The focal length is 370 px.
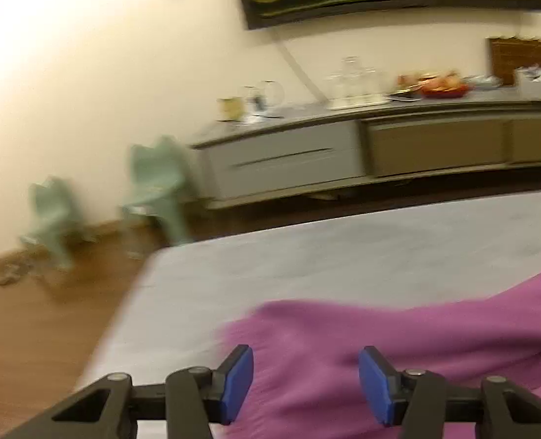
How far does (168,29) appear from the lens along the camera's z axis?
4.933 feet

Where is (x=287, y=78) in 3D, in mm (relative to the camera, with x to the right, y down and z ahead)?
(63, -632, 1567)

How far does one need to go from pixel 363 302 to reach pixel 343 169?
41.05 inches

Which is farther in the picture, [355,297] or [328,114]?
[328,114]

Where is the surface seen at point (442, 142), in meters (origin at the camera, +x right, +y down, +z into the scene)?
(0.625, -0.302, 1.246)

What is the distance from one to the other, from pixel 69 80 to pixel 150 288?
1656 millimetres

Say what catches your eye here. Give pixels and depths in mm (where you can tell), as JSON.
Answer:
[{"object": "purple garment", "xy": [500, 330]}, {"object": "grey bed sheet", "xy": [353, 247], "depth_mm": 469}, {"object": "wooden floor", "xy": [9, 355], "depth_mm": 1273}, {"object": "long low sideboard", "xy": [402, 144], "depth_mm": 1270}]

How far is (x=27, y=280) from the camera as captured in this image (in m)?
1.90

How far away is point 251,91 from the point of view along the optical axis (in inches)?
63.15

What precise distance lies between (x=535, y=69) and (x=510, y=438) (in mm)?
1615

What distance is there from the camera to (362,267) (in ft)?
1.40

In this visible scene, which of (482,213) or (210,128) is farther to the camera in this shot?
(210,128)

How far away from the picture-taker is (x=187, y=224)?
5.793ft

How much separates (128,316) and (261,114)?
1155 millimetres

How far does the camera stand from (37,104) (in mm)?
1694

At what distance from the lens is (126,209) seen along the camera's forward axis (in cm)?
154.8

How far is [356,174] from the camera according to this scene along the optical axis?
1.36 m

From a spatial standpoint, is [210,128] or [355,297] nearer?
[355,297]
